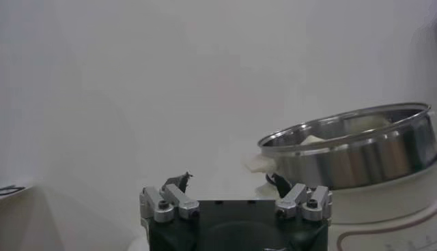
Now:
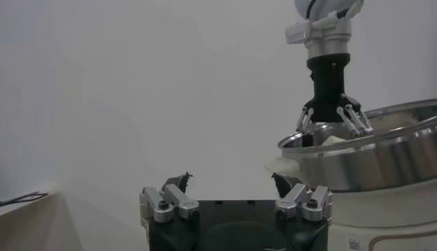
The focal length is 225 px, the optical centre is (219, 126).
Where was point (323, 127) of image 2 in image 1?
[303, 126]
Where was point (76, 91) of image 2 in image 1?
[56, 82]
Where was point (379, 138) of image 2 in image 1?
[353, 138]
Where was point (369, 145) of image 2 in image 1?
[343, 145]
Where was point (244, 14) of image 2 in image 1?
[231, 11]
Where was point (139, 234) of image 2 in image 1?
[121, 229]
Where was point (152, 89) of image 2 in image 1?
[137, 83]
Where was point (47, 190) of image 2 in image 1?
[24, 184]
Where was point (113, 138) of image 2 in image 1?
[95, 131]
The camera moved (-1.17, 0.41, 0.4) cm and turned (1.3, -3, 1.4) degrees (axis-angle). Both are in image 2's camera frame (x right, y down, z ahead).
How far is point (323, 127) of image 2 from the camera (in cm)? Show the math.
Match in image 1: (303, 126)
Lens distortion: small
Without the rotation = (303, 126) rotated by (-1.3, 3, -1.4) degrees = (317, 129)
Parallax in x = 317 - 323 = -6 px, too small to triangulate
Estimated depth ~ 50.6 cm
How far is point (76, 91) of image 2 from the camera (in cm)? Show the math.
Match in image 1: (56, 82)
Lens distortion: small
Without the rotation = (56, 82) rotated by (-1.3, 3, -1.4) degrees = (73, 92)
Parallax in x = 73 - 76 = -3 px, too small to triangulate
Estimated depth ~ 64.3 cm
